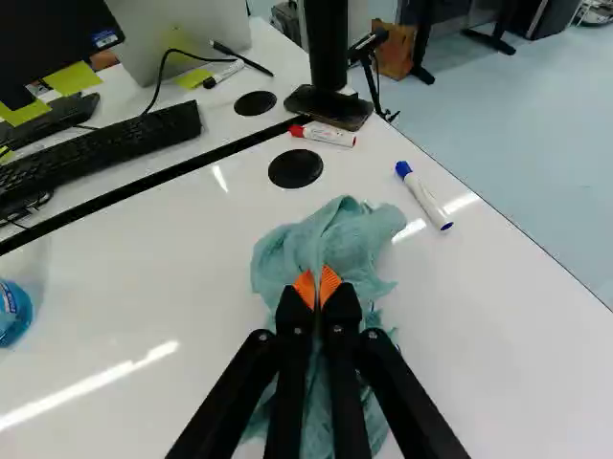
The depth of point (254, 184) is 36.4 cm.
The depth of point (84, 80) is 40.4 cm.
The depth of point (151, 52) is 50.7 cm.
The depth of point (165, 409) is 21.7 cm.
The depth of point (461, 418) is 19.4 cm.
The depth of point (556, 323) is 22.1 cm.
